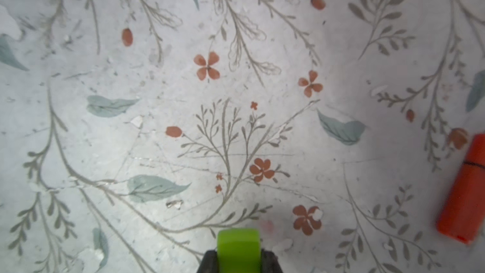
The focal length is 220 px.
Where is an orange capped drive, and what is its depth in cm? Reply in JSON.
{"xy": [476, 187], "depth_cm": 11.5}
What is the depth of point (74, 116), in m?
0.111
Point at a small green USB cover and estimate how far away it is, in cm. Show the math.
Location: (237, 252)
Opposite edges: (217, 254), (260, 251)
Size in the image = √((260 − 217)² + (254 − 251)²) = 43 px
Actual size ≈ 1.8 cm
Depth = focal length × actual size ÷ size in the image = 220 × 1.8 ÷ 43 = 9.2 cm
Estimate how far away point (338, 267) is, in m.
0.123
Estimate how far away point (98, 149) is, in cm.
11.3
